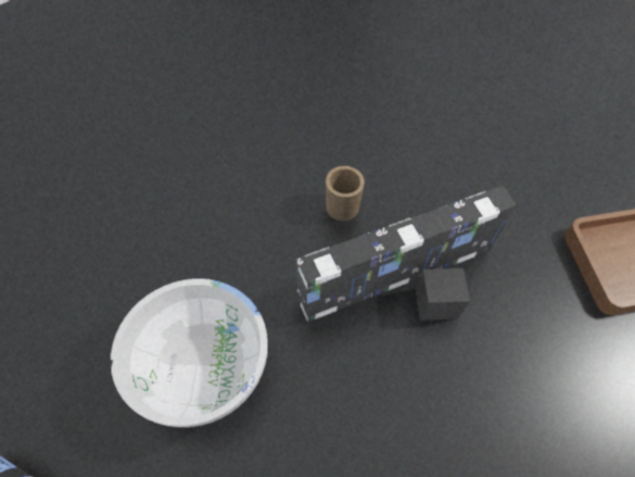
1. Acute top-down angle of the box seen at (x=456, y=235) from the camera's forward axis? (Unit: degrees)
67
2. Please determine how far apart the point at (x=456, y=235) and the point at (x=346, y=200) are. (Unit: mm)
99
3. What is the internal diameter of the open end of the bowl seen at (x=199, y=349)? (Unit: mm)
96
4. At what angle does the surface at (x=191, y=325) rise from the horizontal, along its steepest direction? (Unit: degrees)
47
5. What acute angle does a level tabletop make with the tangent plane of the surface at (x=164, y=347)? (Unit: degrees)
46
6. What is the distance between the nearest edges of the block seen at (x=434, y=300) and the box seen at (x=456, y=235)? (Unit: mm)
8
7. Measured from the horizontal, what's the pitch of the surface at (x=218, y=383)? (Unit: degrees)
0
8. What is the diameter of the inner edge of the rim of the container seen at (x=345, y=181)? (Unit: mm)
27
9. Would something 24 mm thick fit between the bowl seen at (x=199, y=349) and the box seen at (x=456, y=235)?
Yes.
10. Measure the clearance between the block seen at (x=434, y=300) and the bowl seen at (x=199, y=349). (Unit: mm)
125
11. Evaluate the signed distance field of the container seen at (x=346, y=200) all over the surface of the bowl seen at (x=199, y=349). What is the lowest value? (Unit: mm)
119
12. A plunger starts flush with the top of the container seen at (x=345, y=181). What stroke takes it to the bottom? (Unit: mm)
31
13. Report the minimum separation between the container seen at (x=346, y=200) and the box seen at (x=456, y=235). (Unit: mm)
55
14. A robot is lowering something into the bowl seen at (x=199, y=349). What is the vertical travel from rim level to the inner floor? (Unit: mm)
43
